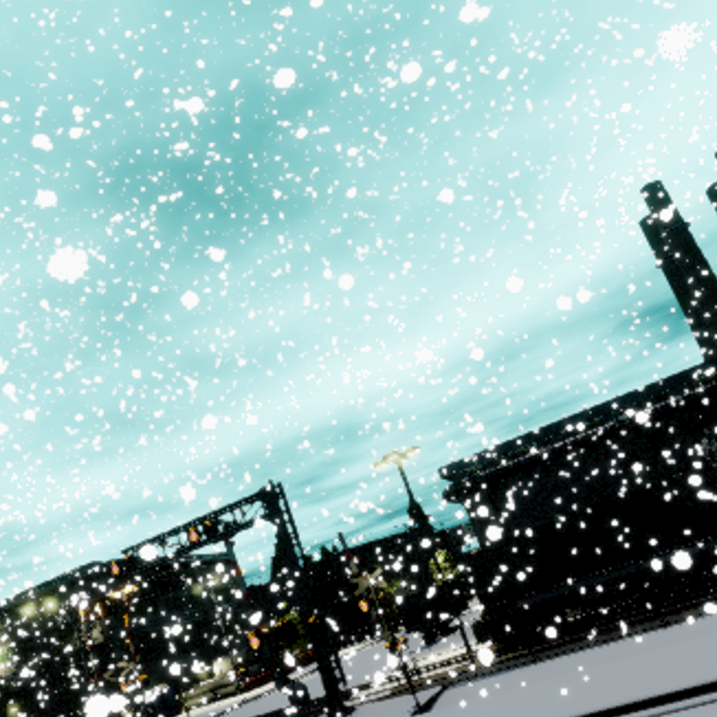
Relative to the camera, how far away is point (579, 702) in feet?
49.0

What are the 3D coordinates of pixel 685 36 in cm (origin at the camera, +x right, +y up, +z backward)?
(153, 150, -381)

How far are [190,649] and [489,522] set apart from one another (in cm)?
3731

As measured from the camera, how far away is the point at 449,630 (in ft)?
163

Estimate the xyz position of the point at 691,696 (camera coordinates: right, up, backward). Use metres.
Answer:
(6.15, -6.47, -13.41)

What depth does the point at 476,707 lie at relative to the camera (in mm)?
18018

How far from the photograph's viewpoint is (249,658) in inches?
2603

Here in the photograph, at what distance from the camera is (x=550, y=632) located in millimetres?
7599

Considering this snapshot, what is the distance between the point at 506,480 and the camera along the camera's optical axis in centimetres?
4762

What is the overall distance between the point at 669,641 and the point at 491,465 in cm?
2773

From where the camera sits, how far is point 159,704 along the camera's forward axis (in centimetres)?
5619

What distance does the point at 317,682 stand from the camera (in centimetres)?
4671

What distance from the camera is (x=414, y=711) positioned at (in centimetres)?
2086

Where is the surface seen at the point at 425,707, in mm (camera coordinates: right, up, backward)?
(1999, -11133, -21418)
